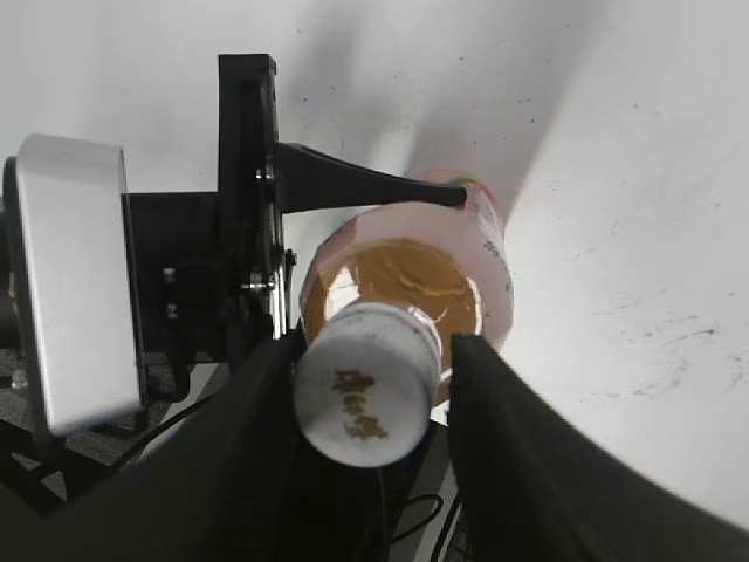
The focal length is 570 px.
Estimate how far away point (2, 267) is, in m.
0.190
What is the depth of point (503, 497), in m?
0.079
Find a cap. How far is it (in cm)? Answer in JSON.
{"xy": [364, 392], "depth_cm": 11.2}
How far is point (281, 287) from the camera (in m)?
0.228
